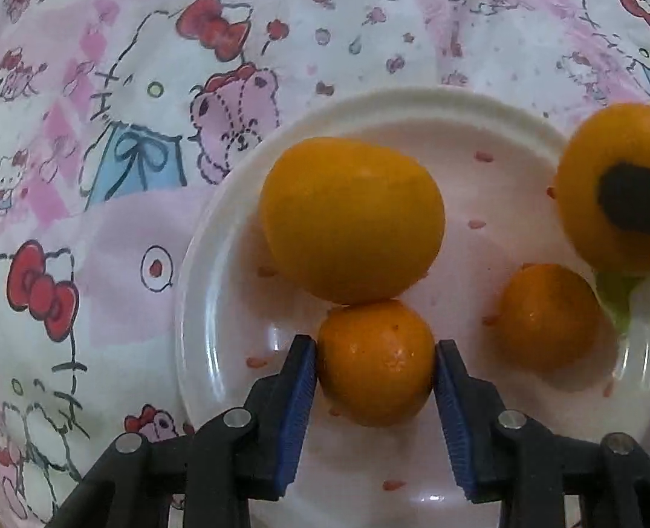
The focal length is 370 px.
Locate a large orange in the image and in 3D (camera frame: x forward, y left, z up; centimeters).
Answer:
(351,218), at (9.9, -0.7, 1.2)

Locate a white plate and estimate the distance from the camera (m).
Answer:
[214, 302], 0.131 m

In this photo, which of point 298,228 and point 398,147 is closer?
point 298,228

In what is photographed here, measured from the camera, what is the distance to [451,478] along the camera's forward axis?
125 millimetres

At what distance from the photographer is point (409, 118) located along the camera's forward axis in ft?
0.475

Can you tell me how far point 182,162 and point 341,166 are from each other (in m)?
0.084

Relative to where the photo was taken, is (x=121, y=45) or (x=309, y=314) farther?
(x=121, y=45)

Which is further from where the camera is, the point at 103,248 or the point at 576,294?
the point at 103,248

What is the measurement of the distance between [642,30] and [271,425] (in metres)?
0.337

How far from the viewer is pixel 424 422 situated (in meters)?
0.134

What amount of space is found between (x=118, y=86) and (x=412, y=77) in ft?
0.499

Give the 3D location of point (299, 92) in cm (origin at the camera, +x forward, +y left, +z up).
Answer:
(15.7, 1.3, 7.8)

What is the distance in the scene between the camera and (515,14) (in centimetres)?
16.8

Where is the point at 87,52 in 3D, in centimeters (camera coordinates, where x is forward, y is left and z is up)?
(16.8, 15.2, 12.6)

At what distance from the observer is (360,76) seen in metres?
0.157

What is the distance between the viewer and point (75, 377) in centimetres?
12.1

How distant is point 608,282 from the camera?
13.1 centimetres

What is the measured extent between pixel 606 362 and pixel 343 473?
0.121 metres

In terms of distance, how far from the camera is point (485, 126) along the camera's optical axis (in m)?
0.144

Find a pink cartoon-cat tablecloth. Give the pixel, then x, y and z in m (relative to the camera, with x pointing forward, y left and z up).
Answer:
[141,66], at (0.162, 0.101, 0.103)
